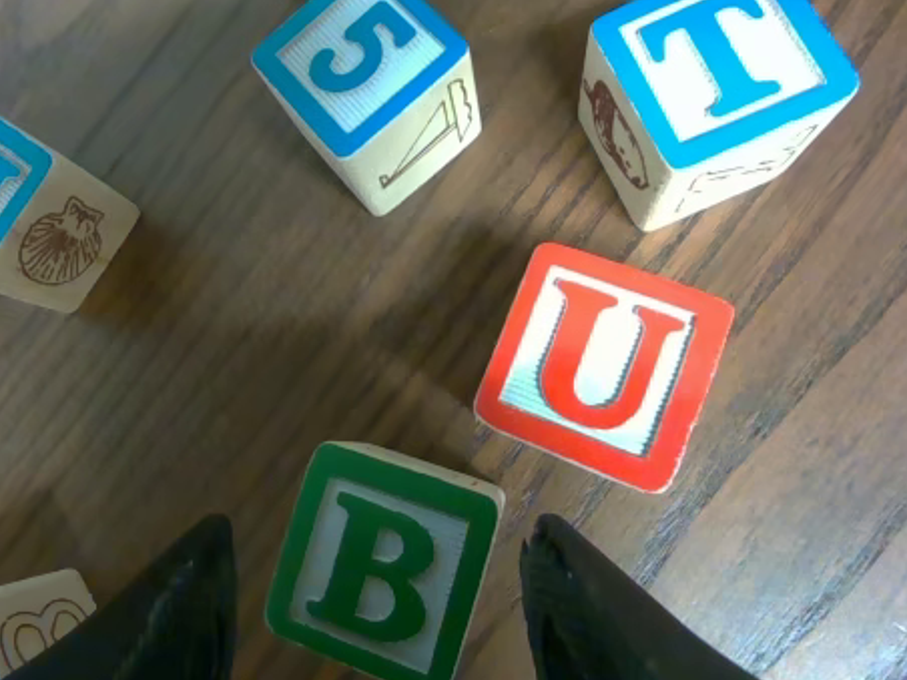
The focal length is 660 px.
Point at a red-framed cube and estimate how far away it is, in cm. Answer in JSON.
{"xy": [613, 340], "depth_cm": 9.6}
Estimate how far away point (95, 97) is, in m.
0.16
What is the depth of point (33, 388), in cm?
15.1
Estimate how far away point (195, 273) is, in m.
0.15
